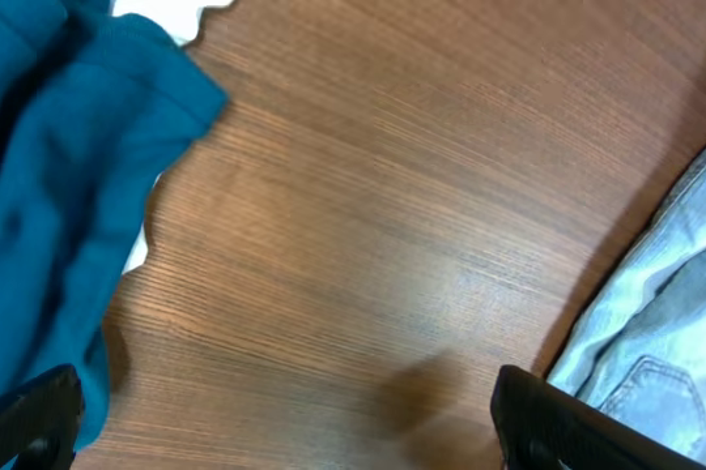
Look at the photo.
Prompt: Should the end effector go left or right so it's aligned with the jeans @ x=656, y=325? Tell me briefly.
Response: Right, that's it.

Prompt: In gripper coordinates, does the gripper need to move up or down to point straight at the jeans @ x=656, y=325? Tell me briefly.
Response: Shift down.

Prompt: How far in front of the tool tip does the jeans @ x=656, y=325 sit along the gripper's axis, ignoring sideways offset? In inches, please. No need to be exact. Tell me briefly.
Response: That'd be 8 inches.

